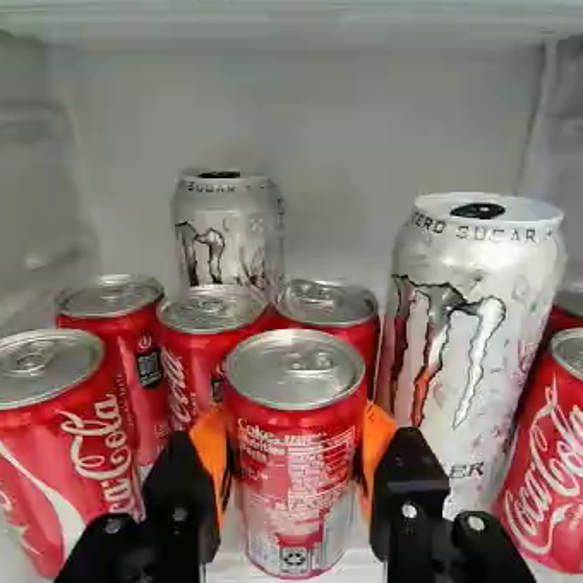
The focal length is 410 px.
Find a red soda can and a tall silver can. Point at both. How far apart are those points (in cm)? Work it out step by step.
Red soda can: at (318, 372), depth ≈ 14.1 cm
Tall silver can: at (477, 259), depth ≈ 14.7 cm
Difference in the image plane ≈ 7.0 cm
Depth difference = 14.7 − 14.1 = 0.6 cm
Straight-line distance = √(difference in the image plane² + depth difference²) = √(7.0² + 0.6²) = 7.0 cm
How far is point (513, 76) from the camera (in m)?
0.319
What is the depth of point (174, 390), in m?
0.196
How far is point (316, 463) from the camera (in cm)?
14.1
